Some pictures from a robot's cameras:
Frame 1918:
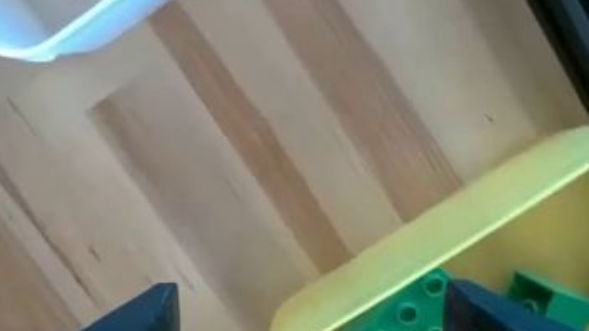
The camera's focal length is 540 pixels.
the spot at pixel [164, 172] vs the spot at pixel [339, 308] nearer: the spot at pixel [339, 308]
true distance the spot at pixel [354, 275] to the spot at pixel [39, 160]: 140 mm
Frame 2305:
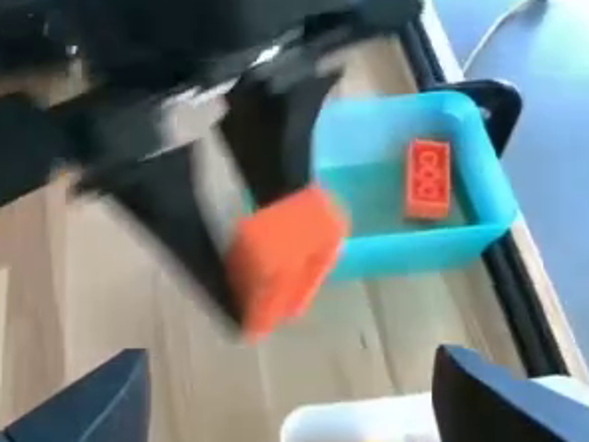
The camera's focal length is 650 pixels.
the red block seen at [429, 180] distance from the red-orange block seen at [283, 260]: 317 mm
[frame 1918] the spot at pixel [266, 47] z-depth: 235 mm
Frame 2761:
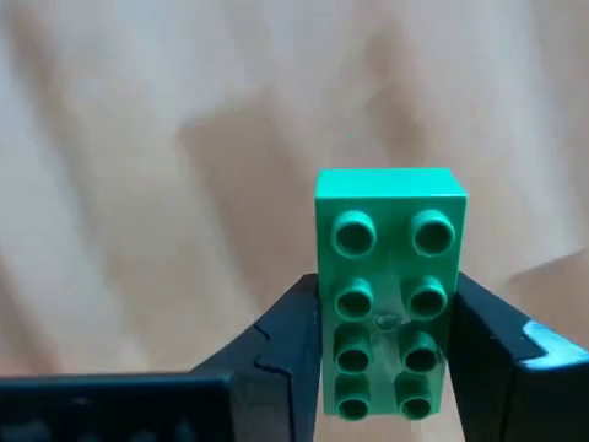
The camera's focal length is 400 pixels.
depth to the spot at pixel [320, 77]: 147 mm
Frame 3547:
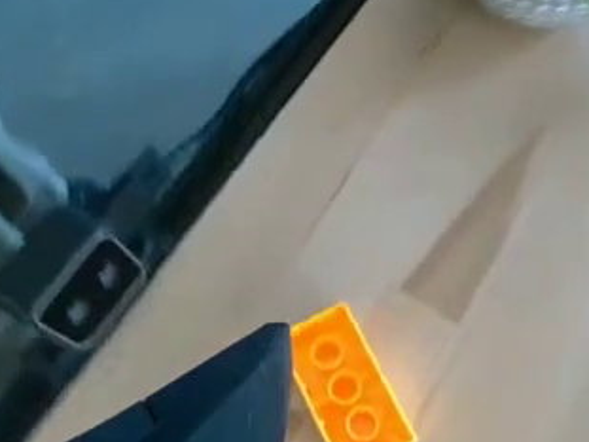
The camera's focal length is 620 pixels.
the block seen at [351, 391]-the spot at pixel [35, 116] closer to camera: the block seen at [351, 391]
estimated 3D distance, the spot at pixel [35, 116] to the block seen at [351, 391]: 220 mm
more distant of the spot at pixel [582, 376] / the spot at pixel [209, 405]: the spot at pixel [582, 376]
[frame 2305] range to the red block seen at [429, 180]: 521 mm
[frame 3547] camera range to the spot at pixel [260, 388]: 89 mm
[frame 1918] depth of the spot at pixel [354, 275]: 218 mm
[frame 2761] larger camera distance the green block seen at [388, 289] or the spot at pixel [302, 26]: the spot at pixel [302, 26]
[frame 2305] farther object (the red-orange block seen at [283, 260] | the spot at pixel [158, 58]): the red-orange block seen at [283, 260]
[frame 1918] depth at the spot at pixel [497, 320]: 86 mm
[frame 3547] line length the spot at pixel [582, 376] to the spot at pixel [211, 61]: 247 mm
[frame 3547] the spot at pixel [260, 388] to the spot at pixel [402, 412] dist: 166 mm
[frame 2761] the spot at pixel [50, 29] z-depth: 156 mm
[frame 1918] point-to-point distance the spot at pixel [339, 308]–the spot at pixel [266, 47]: 114 mm
